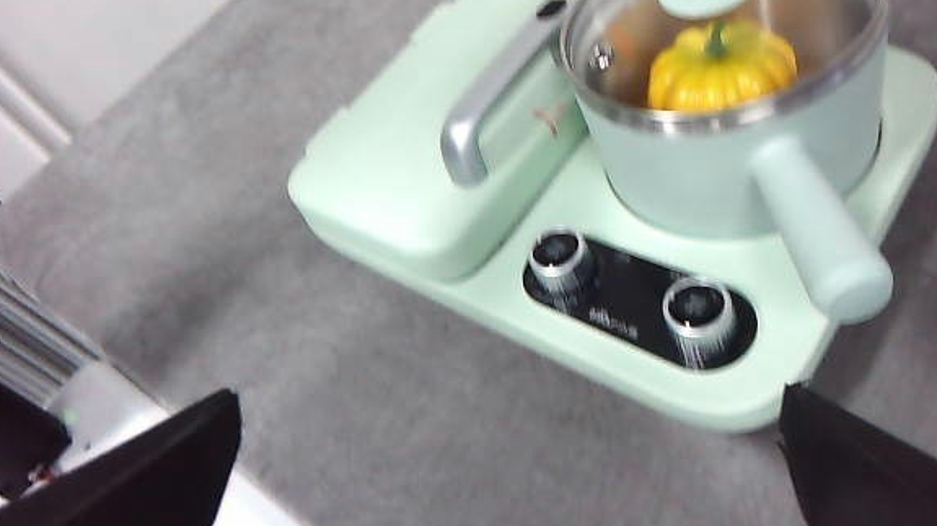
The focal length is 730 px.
How far from the tips of my gripper is the lid seen at column 677, row 35? Use centimetres. Roughly is fine. -> About 36 cm
How far from the tips of my gripper is the pumpkin seen at column 719, row 65? Use centimetres. Roughly is fine. -> About 32 cm
How far from the tips of my gripper is the mint-green cylindrical steamer pot seen at column 769, row 163? Use centimetres. Roughly is fine. -> About 26 cm
